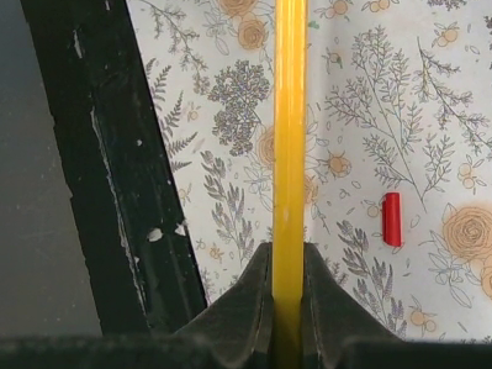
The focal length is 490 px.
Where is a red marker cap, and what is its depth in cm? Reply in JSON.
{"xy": [390, 205], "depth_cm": 37.7}
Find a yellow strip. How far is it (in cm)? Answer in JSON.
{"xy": [284, 158], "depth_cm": 10.1}
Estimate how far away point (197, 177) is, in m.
0.44
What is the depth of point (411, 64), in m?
0.38
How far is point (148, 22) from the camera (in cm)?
47.0
